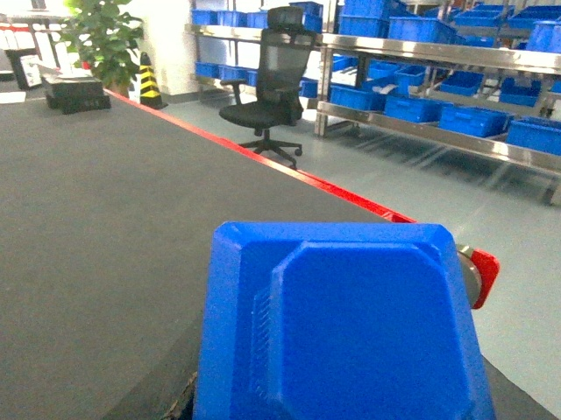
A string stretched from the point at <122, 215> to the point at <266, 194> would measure 24.0 centimeters.
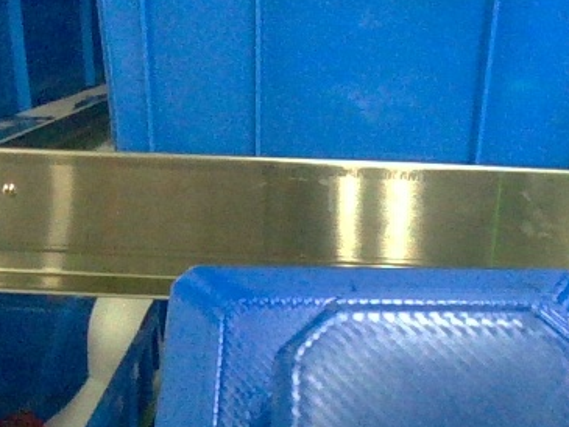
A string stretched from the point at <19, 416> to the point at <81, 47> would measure 60.3 centimeters.
